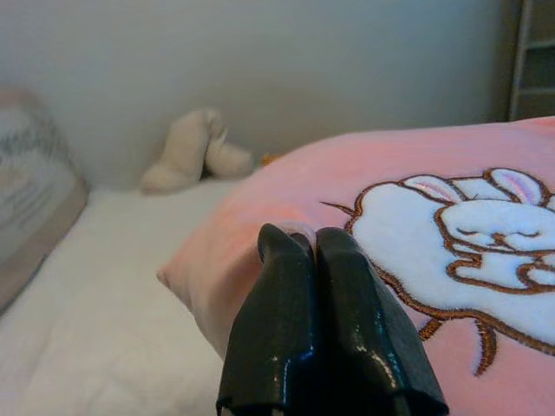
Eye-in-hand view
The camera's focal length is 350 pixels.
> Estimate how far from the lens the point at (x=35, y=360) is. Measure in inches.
23.3 in.
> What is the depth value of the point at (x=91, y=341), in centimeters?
62.0 cm.
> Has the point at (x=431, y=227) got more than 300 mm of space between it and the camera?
Nope.
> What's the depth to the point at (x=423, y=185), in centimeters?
17.2 cm.
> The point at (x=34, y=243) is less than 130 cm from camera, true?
Yep.
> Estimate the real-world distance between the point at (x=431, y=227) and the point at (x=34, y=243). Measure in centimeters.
108.4 cm.
